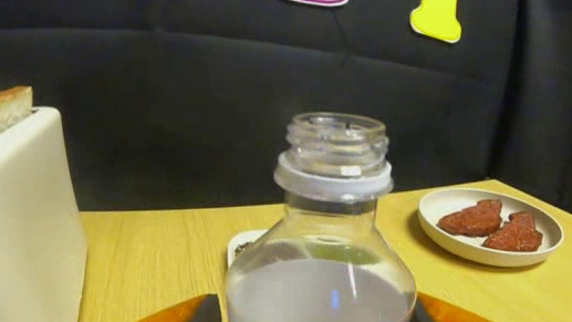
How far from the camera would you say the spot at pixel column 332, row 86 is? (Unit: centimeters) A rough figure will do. 60 cm
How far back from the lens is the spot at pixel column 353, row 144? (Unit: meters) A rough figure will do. 0.09 m
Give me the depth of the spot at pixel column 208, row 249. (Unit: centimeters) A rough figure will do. 35 cm
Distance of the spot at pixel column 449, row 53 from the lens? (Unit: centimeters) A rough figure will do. 71 cm
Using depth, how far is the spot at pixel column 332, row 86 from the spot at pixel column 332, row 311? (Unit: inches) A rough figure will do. 22 in
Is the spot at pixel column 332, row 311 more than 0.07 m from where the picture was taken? yes
